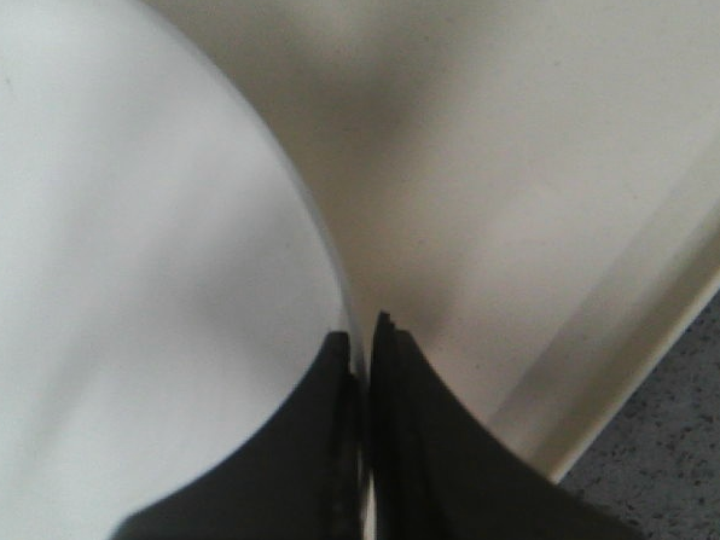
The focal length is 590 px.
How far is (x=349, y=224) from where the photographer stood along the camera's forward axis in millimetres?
154

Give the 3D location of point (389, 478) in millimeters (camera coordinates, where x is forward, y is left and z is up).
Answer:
(92, -5, -32)

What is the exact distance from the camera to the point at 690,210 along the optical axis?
0.471 feet

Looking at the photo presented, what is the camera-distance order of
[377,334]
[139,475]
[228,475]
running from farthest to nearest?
[139,475], [377,334], [228,475]

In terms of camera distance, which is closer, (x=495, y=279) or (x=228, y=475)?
(x=228, y=475)

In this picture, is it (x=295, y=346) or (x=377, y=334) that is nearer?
(x=377, y=334)

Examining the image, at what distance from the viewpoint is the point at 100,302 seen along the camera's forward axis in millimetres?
168

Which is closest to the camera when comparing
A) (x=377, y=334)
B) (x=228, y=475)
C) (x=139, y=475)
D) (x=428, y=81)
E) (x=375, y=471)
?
(x=228, y=475)

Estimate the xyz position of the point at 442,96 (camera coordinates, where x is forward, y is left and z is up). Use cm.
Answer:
(14.6, -2.1, 4.4)

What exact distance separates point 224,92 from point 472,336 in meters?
0.09

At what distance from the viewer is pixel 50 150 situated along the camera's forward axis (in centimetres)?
16.3

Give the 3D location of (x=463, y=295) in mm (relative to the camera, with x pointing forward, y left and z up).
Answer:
(153, -27, -7)

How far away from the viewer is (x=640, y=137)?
0.14 metres

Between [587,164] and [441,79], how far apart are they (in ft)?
0.14

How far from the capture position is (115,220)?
6.42 inches

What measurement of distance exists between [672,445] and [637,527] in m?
0.02

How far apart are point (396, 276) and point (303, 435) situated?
78 millimetres

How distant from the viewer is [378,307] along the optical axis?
156mm

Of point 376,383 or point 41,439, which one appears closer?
point 376,383

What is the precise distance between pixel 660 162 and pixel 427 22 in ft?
0.22

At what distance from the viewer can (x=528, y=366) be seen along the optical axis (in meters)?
0.15

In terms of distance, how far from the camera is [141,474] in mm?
171

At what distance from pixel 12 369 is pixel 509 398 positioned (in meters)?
0.14
